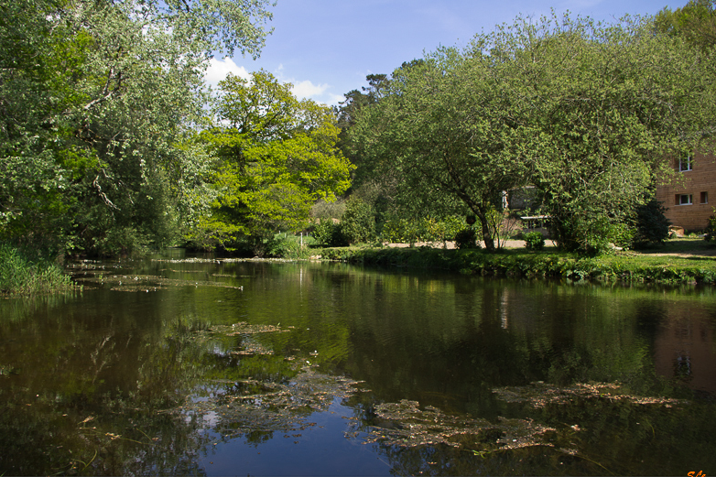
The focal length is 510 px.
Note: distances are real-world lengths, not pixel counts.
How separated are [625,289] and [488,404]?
12.1m

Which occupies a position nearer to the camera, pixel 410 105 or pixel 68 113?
pixel 68 113

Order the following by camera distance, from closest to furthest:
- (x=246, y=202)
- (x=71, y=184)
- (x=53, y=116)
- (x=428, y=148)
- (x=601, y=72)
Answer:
(x=53, y=116) < (x=71, y=184) < (x=601, y=72) < (x=428, y=148) < (x=246, y=202)

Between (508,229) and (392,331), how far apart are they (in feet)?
69.5

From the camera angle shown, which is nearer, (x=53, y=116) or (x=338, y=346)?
(x=338, y=346)

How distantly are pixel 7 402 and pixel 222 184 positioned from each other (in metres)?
25.9

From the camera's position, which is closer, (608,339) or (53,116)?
(608,339)

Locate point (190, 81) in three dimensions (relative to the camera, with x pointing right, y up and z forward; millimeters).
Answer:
(-4670, 4376, 14124)

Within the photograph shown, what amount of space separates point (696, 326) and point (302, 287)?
36.8 feet

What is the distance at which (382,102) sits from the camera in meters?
40.4

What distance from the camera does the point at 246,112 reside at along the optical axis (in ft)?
103

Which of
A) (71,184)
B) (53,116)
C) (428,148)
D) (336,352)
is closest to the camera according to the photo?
(336,352)

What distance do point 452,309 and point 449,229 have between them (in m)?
16.0

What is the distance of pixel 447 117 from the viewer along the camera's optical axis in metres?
20.0

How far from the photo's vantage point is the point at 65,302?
40.9ft

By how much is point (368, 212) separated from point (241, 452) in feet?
105

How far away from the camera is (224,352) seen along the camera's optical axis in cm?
803

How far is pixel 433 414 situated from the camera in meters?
5.38

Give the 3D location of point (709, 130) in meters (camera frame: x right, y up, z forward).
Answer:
(12.90, 3.97, 18.60)

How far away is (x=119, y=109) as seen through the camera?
13219 millimetres

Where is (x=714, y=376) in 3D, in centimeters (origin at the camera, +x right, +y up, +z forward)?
(474, -184, 674)

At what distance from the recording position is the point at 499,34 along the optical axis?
20325 millimetres

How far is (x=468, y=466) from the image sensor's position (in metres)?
4.28
